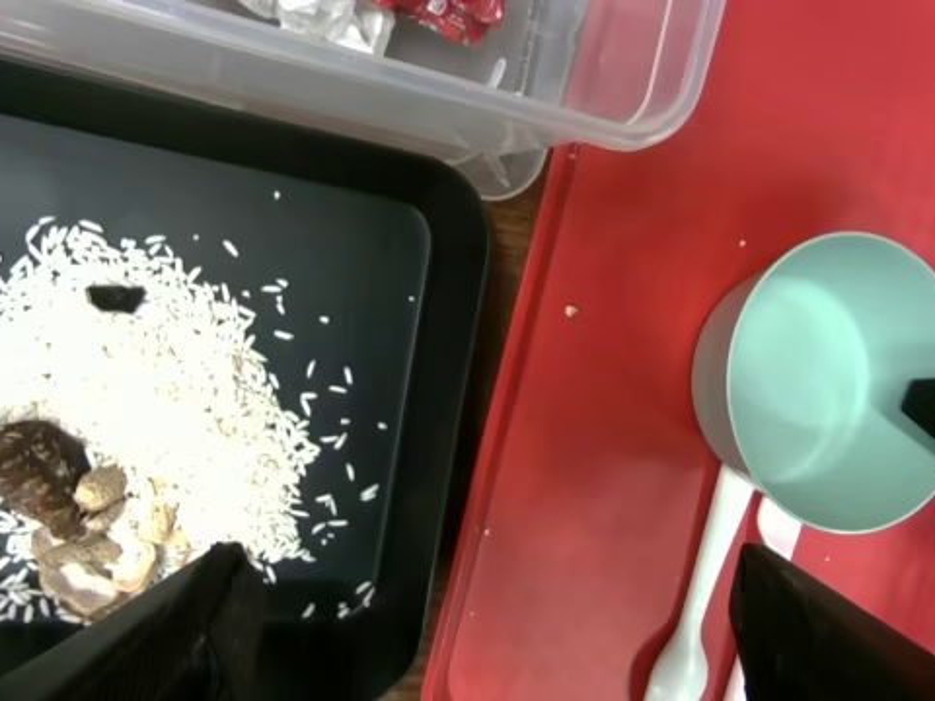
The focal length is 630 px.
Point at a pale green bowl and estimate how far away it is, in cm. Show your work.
Location: (840, 328)
Opposite edges: (758, 488), (930, 266)
Size in pixels = sqrt((930 - 758)^2 + (488 - 266)^2) = 281 px
True size ≈ 12.0 cm
Distance from the camera = focal length * true size / size in pixels = 630 * 12.0 / 281 = 26.9 cm
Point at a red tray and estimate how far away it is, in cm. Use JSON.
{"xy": [900, 117], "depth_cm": 30.3}
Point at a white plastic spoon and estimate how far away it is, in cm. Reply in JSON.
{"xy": [680, 670], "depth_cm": 30.0}
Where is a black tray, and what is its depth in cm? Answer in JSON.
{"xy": [135, 158], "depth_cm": 20.1}
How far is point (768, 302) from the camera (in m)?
0.29
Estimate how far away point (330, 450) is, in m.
0.24
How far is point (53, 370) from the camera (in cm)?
20.0
